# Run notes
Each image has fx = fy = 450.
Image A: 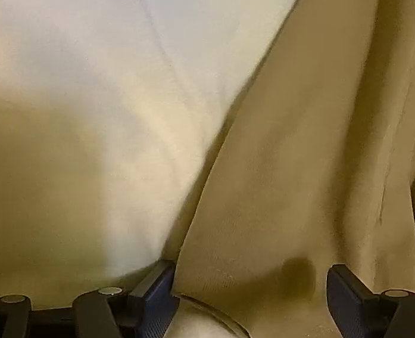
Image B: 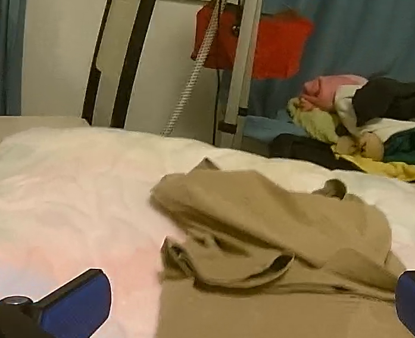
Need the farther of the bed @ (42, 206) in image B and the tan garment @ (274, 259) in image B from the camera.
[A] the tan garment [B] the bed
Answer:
[B] the bed
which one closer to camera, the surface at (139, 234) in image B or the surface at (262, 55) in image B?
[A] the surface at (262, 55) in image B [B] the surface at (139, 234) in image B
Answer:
[B] the surface at (139, 234) in image B
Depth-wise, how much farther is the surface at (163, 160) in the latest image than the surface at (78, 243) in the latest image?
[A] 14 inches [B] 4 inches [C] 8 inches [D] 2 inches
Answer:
[C] 8 inches
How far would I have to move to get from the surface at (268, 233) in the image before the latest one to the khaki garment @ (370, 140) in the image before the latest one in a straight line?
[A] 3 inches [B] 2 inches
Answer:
[A] 3 inches
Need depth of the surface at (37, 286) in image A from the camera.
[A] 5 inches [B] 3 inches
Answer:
[A] 5 inches
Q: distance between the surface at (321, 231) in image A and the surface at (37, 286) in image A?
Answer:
4 inches.
